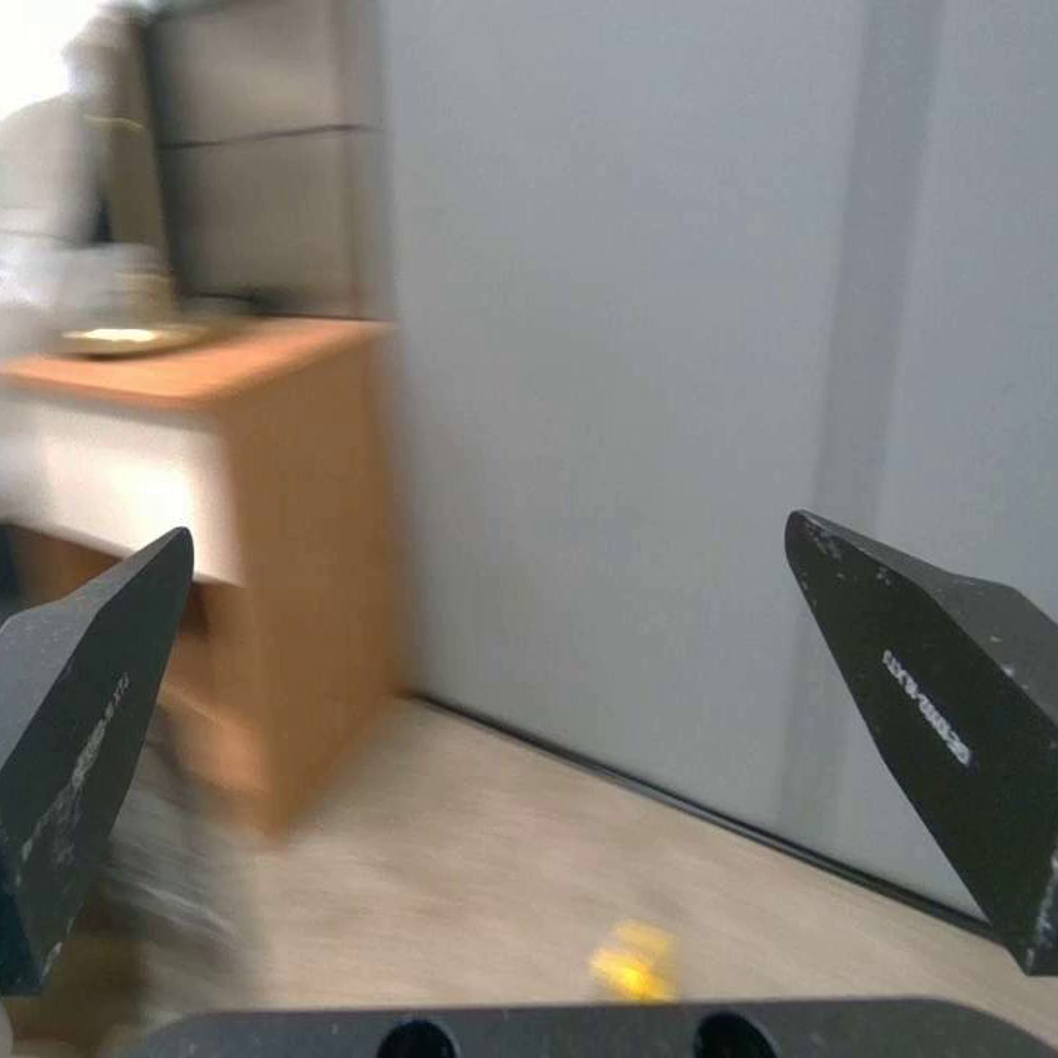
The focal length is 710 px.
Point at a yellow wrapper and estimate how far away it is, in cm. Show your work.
Pixel: (634, 961)
Endpoints: (589, 962), (673, 962)
Size in pixels = 673 − 589 = 84 px
Actual size ≈ 8.8 cm
Depth = focal length × actual size ÷ size in pixels = 710 × 8.8 ÷ 84 = 74.4 cm
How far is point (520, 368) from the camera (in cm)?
77.8
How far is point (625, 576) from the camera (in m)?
0.82
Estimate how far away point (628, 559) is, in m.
0.81
